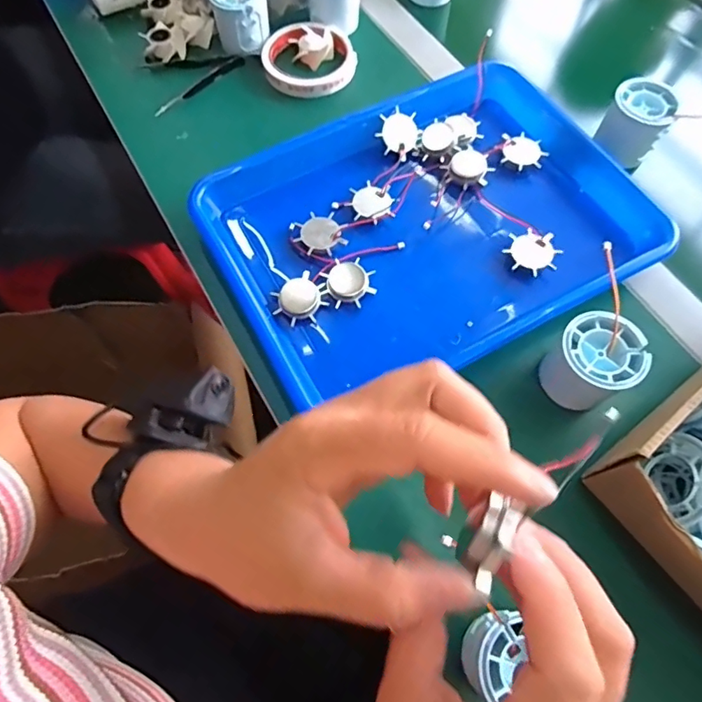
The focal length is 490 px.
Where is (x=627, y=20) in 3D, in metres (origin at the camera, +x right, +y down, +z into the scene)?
(0.530, -0.633, 0.975)

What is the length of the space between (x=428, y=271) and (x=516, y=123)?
17.6 cm

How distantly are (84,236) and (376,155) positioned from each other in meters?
0.553

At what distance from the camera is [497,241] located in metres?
0.420

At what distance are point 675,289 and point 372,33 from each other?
0.403 meters

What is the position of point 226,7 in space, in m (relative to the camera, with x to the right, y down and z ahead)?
(-0.119, -0.328, 0.477)

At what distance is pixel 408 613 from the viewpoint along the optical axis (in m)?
0.158

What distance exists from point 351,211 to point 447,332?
0.434 feet

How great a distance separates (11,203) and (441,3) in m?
0.615

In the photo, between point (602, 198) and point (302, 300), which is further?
point (602, 198)

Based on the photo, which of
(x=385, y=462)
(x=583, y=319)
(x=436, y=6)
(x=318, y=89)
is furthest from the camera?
(x=436, y=6)

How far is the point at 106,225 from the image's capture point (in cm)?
79.0

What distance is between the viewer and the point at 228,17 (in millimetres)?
487

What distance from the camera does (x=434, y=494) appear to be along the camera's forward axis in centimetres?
21.4

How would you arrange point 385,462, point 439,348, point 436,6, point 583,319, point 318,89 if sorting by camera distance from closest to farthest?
point 385,462 → point 583,319 → point 439,348 → point 318,89 → point 436,6

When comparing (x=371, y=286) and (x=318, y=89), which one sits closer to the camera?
(x=371, y=286)

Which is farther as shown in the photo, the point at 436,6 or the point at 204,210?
the point at 436,6

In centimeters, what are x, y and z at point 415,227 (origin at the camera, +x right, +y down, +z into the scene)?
(5.4, -10.4, 42.1)

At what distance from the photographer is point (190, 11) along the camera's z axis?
20.62 inches

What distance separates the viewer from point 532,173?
44.8cm

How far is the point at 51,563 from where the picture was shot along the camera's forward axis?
2.035ft

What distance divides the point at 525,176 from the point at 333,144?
0.571 feet

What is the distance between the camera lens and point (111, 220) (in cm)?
79.1
